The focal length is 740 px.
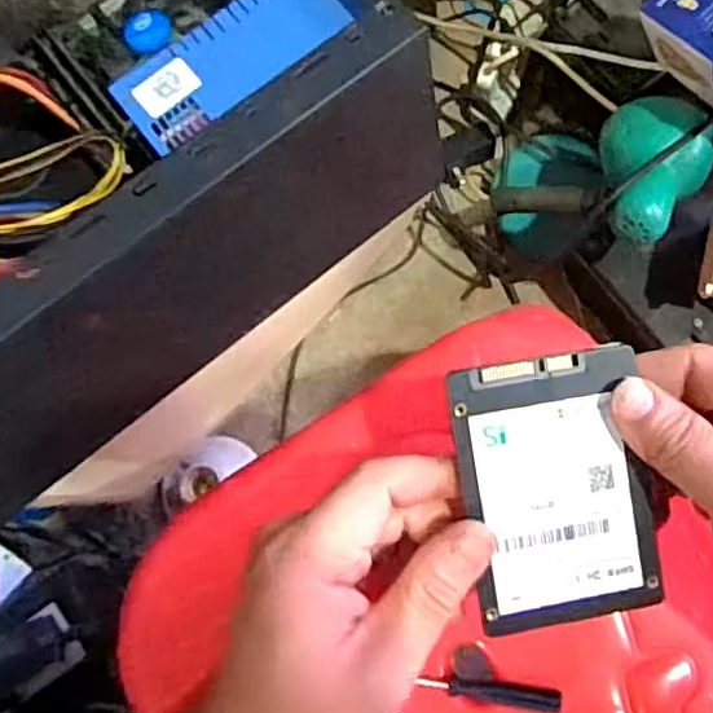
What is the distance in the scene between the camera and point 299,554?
0.831 feet

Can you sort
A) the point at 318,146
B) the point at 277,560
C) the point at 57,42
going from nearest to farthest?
the point at 277,560 → the point at 57,42 → the point at 318,146

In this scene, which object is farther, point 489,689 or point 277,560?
point 489,689

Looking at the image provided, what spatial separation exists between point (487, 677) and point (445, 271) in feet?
1.873

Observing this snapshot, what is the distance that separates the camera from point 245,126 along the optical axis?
355mm

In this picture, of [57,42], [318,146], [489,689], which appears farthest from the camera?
[318,146]

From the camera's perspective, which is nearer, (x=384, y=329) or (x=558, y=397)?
(x=558, y=397)

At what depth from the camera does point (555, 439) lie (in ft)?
0.857

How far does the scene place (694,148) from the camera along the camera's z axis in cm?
61.0

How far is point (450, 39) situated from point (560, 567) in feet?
2.589

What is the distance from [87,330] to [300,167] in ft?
1.300

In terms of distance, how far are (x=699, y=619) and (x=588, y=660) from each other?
0.175 feet

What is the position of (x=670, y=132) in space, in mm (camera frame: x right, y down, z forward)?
(273, -194, 599)

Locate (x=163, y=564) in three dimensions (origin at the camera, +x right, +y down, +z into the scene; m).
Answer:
(-0.085, 0.095, 0.371)

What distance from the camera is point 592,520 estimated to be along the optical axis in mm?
265

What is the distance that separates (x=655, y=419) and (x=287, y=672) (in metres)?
0.144

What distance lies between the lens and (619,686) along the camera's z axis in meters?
0.322

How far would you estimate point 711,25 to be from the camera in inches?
20.63

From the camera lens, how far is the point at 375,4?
365 mm

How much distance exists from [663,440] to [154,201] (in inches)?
9.83

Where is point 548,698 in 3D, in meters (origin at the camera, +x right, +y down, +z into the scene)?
(0.086, 0.150, 0.326)

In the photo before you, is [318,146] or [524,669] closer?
[524,669]

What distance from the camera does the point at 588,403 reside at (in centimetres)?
25.9
